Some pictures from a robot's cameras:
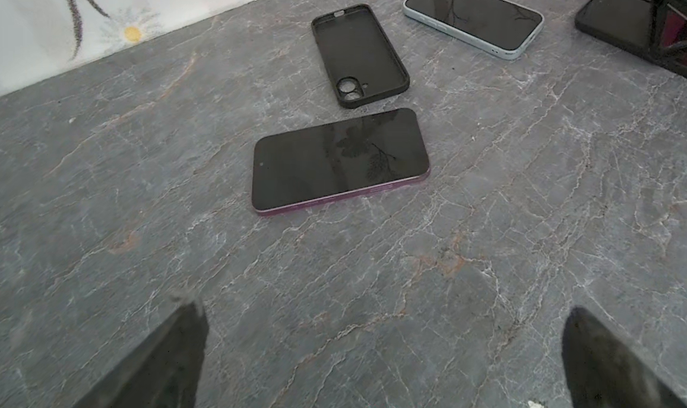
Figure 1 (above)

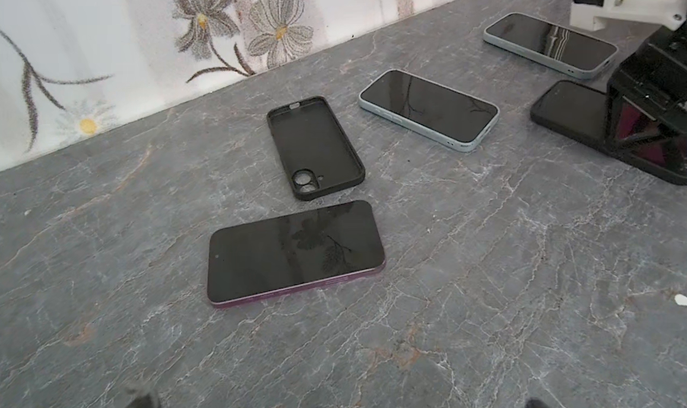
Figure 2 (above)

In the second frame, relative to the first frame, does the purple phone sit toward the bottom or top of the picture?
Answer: bottom
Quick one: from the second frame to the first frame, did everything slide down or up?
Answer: up
